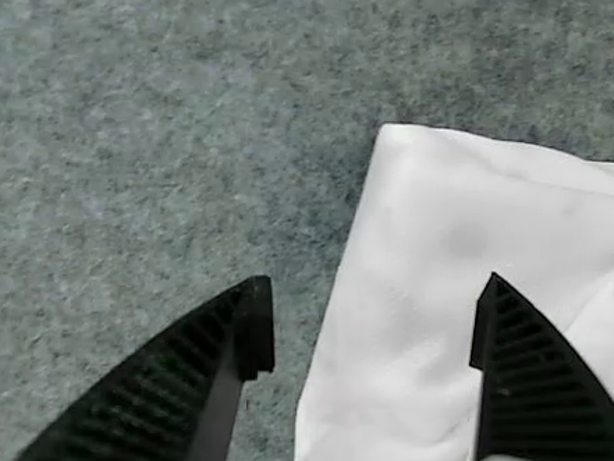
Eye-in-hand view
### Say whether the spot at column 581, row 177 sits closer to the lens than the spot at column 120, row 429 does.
nope

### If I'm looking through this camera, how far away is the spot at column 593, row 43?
0.18 m

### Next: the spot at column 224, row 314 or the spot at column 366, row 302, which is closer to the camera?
the spot at column 224, row 314

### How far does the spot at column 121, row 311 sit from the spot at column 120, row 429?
0.08 m

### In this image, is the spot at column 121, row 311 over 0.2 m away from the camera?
nope

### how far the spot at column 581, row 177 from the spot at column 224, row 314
0.10 m

